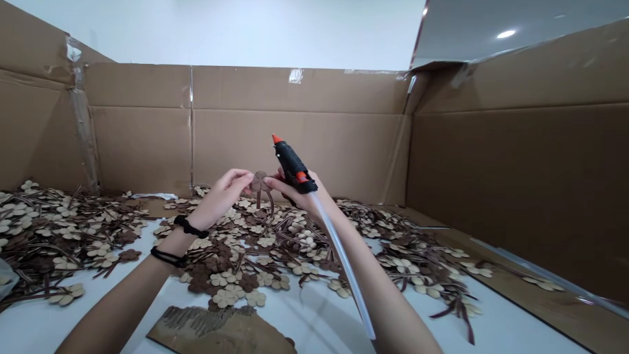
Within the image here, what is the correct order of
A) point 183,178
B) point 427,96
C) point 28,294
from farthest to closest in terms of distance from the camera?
point 427,96 → point 183,178 → point 28,294

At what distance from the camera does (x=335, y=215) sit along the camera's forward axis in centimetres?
31.8

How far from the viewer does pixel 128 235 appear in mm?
421

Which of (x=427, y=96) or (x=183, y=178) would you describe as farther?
(x=427, y=96)

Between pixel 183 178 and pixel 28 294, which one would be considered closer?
pixel 28 294

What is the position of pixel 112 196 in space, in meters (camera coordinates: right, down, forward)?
(-0.732, 0.108, 0.615)

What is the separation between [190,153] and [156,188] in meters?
0.229

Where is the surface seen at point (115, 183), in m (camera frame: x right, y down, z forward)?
(-0.713, 0.042, 0.607)

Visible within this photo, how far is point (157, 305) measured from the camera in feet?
0.980

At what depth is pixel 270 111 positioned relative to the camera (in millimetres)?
696

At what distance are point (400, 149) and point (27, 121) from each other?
3.702 ft

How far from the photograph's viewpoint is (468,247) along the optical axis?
0.717 meters

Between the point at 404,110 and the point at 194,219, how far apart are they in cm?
82.3

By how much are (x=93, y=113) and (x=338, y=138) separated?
85.0 centimetres

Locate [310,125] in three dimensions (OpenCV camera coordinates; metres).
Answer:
(-0.016, -0.235, 0.762)

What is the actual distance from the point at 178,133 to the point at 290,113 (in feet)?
1.312

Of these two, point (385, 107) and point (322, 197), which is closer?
point (322, 197)

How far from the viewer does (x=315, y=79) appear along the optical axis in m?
0.700

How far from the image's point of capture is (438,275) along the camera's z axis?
53.8 centimetres

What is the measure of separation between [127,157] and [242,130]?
44.0 centimetres

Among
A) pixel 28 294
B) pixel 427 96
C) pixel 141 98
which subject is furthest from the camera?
pixel 427 96

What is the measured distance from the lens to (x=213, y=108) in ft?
2.048

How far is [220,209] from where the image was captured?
0.271 m
